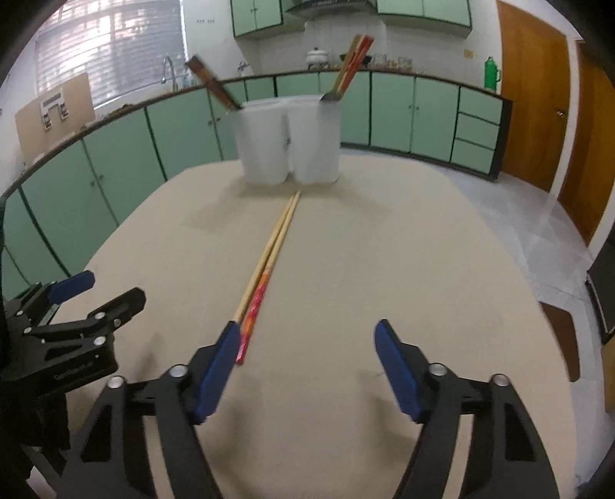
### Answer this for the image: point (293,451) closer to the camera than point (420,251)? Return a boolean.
true

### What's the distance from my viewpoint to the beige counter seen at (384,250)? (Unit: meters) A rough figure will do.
Close to 0.22 metres.

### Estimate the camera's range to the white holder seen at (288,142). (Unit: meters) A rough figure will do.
Maybe 0.29 metres.

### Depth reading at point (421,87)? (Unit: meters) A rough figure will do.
1.32 metres, roughly.

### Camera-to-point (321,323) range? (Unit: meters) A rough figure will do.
Its depth is about 0.17 metres.

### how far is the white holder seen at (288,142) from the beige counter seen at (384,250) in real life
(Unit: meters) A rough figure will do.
roughly 0.20 metres

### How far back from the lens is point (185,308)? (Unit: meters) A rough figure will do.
I'd estimate 0.18 metres.

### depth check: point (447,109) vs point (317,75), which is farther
Point (317,75) is farther.

